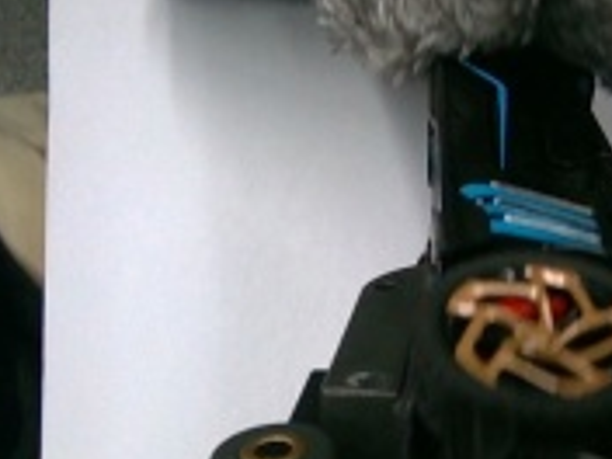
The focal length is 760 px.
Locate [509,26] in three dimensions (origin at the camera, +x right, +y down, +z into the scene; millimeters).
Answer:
(27, -27, 99)

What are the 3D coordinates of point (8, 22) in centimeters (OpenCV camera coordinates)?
(-41.1, -29.3, 121.3)

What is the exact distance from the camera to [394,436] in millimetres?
71

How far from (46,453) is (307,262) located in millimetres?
72

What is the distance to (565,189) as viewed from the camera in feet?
0.285

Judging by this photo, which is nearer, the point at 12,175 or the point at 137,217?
the point at 137,217

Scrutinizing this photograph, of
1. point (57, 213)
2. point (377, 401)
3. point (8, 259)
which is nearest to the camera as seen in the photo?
point (377, 401)

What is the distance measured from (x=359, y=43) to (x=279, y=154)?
0.091 m

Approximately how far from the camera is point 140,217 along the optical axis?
0.688 ft

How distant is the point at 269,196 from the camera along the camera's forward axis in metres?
0.206

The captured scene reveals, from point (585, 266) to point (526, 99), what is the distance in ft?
0.091

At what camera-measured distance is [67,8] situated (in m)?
0.250

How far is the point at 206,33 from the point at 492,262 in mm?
177

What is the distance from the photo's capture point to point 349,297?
188mm

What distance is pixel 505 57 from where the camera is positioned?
97mm

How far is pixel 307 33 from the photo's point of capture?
0.759 ft

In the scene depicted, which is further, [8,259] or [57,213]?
[8,259]

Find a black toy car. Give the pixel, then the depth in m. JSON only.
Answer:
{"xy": [530, 359], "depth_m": 0.069}
